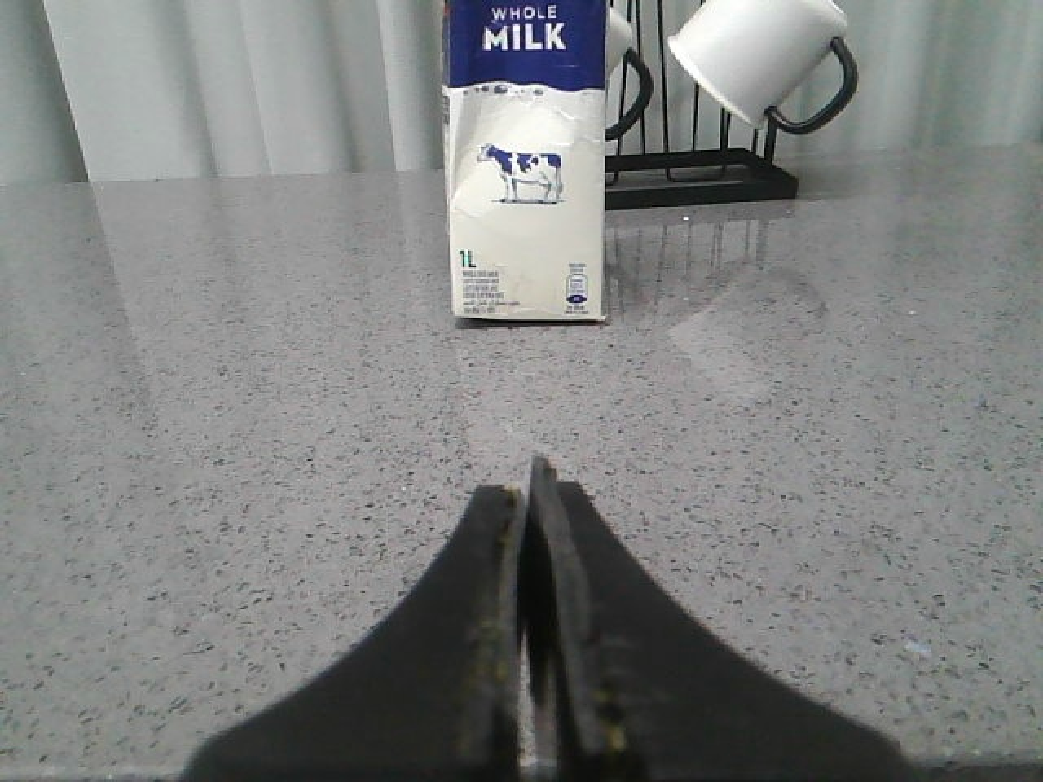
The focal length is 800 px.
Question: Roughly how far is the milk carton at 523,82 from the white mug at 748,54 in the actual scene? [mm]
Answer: 241 millimeters.

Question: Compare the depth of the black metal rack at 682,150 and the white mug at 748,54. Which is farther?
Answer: The black metal rack.

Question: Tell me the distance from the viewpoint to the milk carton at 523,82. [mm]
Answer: 349 millimeters.

